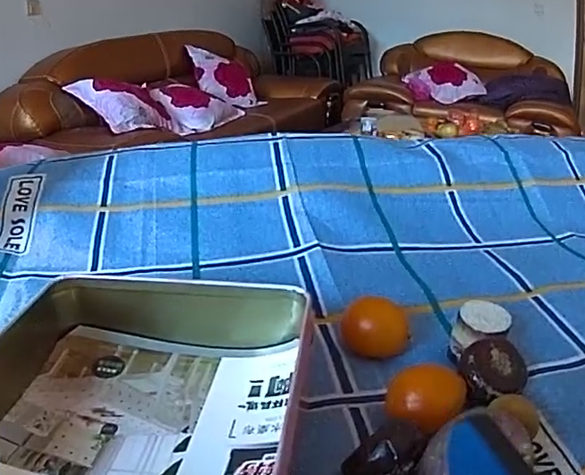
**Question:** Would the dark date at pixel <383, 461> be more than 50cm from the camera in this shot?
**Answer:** no

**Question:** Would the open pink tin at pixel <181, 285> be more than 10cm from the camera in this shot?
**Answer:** yes

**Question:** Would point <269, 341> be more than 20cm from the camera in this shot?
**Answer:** yes

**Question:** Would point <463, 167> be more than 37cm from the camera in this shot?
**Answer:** yes

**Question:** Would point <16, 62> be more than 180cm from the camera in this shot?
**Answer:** yes

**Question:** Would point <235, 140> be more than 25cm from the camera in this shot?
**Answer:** yes

